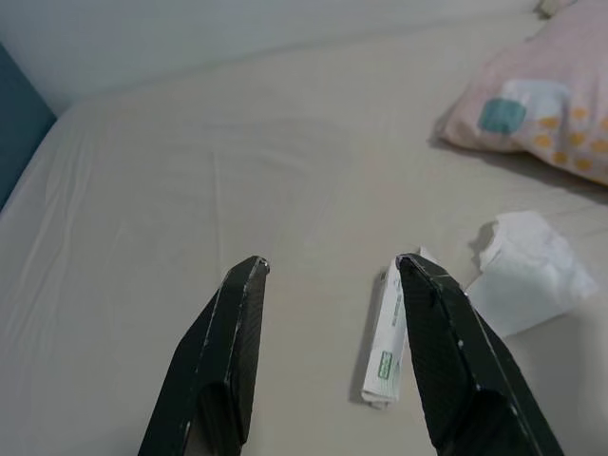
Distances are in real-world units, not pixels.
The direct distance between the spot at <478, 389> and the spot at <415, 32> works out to 89 centimeters.
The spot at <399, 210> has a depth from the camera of 46 centimeters.
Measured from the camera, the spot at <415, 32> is 82 centimeters away.
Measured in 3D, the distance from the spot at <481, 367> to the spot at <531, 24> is 97 centimeters.
